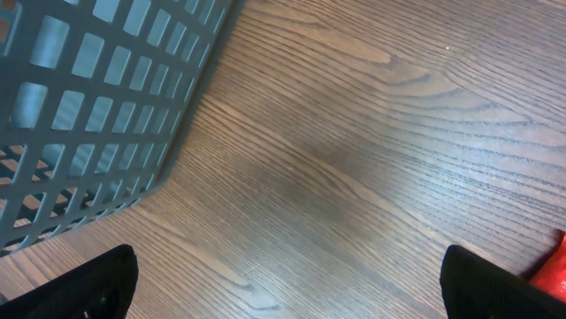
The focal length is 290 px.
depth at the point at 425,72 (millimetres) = 272
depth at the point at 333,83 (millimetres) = 295
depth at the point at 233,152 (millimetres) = 327
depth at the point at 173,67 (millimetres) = 247
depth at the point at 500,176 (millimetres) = 257
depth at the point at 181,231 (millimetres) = 347
